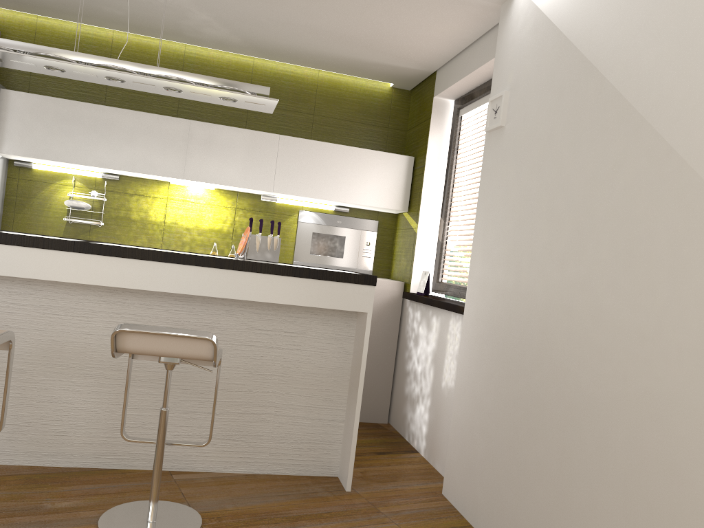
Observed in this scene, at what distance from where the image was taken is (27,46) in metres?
3.02

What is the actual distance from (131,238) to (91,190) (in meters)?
0.45

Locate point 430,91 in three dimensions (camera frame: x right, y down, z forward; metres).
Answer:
(0.59, -1.31, 4.63)

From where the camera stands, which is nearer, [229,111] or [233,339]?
[233,339]

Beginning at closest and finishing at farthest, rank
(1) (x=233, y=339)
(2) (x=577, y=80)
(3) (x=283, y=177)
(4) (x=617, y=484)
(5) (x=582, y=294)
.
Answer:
(4) (x=617, y=484) < (5) (x=582, y=294) < (2) (x=577, y=80) < (1) (x=233, y=339) < (3) (x=283, y=177)

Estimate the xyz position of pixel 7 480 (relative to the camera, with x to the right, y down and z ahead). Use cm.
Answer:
(-158, 100, 281)

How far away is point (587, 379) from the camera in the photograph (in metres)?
2.20

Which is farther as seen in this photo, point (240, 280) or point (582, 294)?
point (240, 280)

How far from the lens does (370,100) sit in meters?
5.01

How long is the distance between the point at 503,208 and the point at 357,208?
2137 millimetres

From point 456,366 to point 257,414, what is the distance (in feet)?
3.89

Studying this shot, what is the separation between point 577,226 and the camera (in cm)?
237

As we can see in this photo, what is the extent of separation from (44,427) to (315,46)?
2.95 meters

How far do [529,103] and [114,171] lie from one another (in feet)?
9.71

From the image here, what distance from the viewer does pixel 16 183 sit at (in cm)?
442

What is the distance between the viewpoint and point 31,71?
126 inches

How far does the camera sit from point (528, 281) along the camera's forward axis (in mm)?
2688

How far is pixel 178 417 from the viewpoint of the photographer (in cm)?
317

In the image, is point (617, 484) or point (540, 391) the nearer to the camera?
point (617, 484)

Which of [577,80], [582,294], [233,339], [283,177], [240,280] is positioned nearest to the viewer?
[582,294]

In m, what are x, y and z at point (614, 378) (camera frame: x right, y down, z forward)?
(0.89, 0.39, 2.07)

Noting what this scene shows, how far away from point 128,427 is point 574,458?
215cm

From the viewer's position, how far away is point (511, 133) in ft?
9.88
